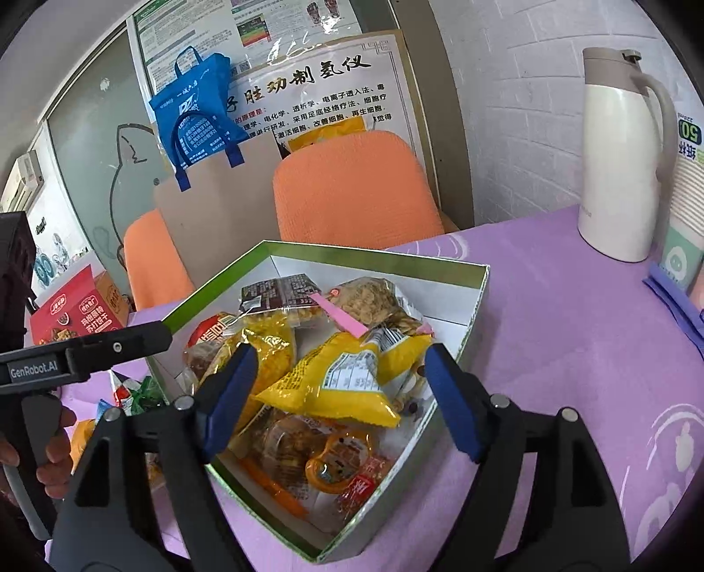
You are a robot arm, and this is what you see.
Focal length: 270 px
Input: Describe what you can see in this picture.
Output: An open box of packaged snacks sits between my gripper's fingers on a covered table, with chairs, bags, a tall jug and a poster with Chinese writing around it.
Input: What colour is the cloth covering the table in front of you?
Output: The cloth covering the table is purple.
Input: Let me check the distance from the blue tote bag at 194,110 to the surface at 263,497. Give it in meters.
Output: 0.904 m
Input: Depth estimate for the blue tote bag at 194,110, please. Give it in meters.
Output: 0.620 m
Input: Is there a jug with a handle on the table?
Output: Yes, a pale jug with a handle stands on the right side of the table.
